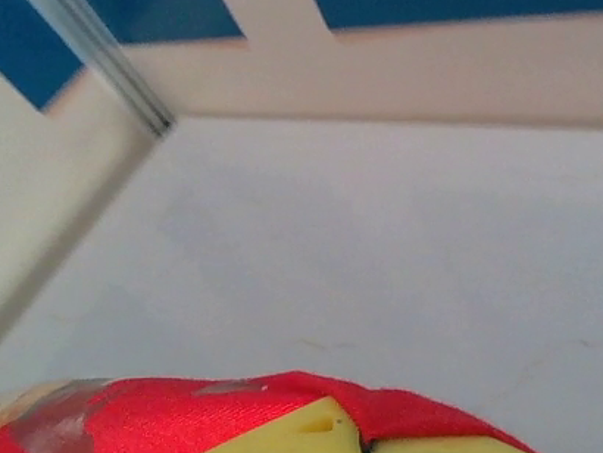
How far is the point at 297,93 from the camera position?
0.738 metres

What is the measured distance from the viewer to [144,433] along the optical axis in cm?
13.4

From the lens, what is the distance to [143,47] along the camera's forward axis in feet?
2.701

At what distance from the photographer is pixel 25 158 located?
811 millimetres

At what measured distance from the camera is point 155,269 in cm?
70.8

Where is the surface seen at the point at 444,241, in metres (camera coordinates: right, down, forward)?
(0.137, 0.015, 0.540)

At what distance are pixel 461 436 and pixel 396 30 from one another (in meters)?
0.555

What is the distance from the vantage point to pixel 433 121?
65.4 cm

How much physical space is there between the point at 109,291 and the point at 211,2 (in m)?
0.363

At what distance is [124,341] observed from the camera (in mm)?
652

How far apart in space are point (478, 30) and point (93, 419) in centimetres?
49.0

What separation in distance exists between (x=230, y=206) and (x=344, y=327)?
0.839 ft

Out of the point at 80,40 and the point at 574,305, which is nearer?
the point at 574,305

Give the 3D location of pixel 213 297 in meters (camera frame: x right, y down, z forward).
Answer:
(-0.092, 0.076, 0.632)

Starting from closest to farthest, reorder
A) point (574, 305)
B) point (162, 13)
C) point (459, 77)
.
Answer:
1. point (574, 305)
2. point (459, 77)
3. point (162, 13)

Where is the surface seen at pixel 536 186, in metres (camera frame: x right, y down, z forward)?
(0.224, -0.039, 0.531)

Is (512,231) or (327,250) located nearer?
(512,231)

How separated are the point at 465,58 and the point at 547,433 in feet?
1.168

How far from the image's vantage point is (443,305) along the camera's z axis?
1.636 ft

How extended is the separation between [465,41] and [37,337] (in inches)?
23.44

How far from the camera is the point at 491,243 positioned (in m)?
0.514

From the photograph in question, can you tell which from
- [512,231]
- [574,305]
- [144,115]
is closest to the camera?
[574,305]

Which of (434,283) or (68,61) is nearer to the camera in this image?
(434,283)
